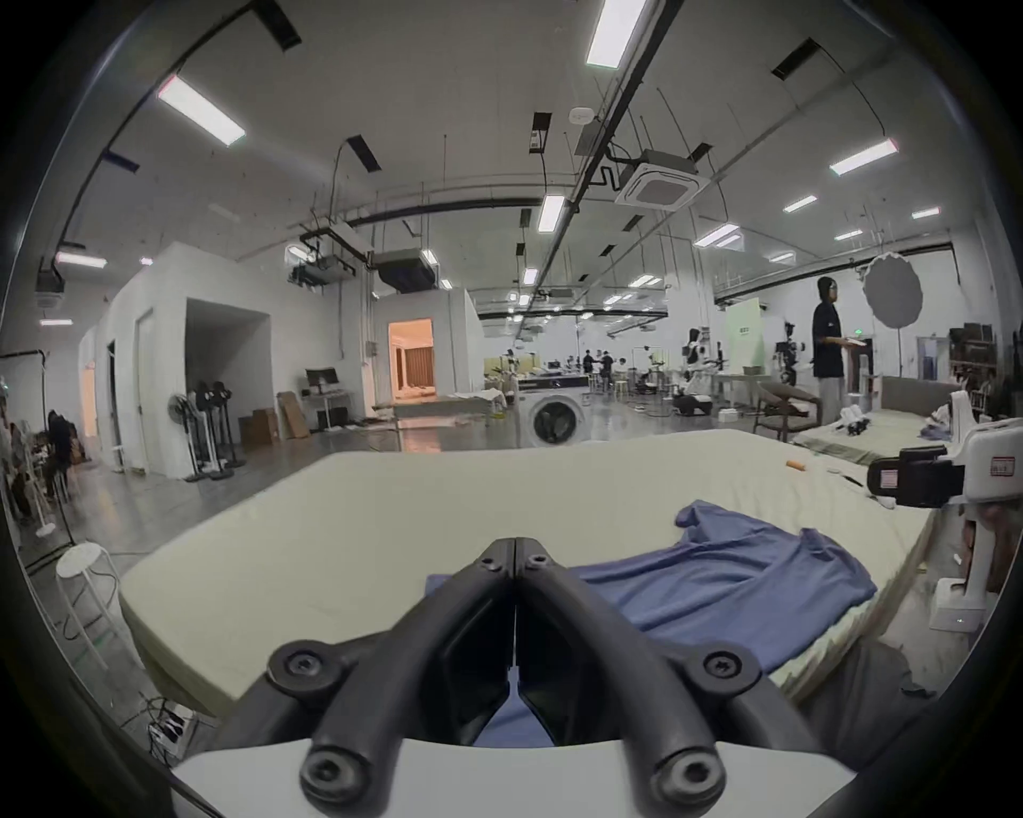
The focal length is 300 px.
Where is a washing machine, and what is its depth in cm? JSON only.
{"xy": [555, 413], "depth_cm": 248.1}
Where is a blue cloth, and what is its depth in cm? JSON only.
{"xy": [694, 600], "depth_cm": 33.0}
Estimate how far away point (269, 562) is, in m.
0.413
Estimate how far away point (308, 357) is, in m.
5.359
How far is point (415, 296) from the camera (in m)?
6.990
